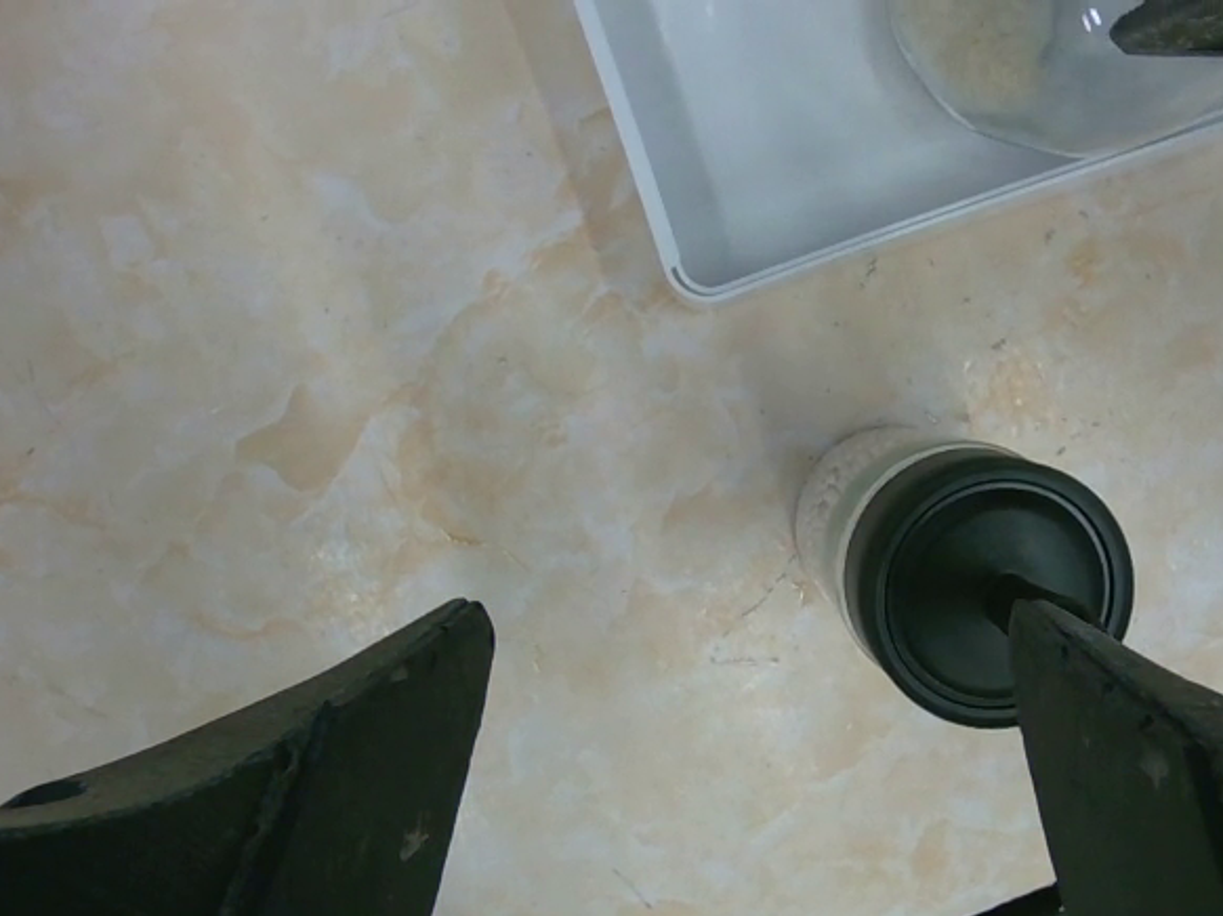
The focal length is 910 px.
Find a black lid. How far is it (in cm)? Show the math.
Pixel: (982, 524)
Endpoints: (879, 663), (1088, 490)
Apparent span = √((1088 − 879)² + (663 − 490)²) = 271 px
True span ≈ 6.0 cm
Depth = focal length × true span / apparent span = 910 × 6.0 / 271 = 20.1 cm
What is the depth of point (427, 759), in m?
0.120
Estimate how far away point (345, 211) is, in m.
0.281
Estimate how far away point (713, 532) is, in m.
0.305
